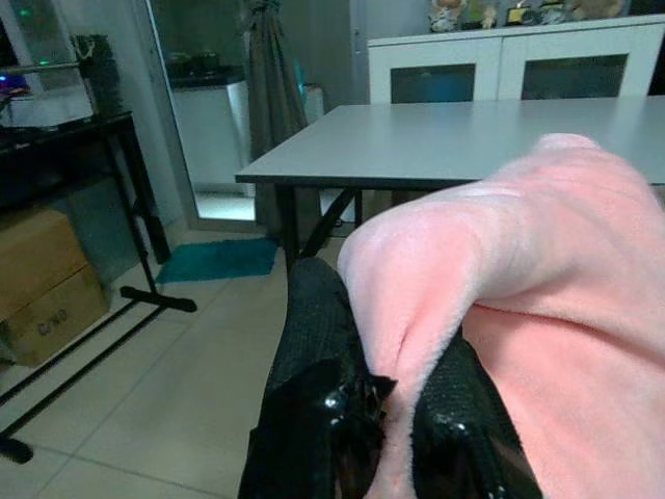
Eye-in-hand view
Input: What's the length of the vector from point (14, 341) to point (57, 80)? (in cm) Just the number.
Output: 79.0
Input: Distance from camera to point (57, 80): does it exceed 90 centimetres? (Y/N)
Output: Y
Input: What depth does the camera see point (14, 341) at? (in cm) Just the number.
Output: 124.3
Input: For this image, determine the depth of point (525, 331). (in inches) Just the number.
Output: 3.9
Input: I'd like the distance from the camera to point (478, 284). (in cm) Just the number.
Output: 6.7
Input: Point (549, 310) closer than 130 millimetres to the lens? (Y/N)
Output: Y
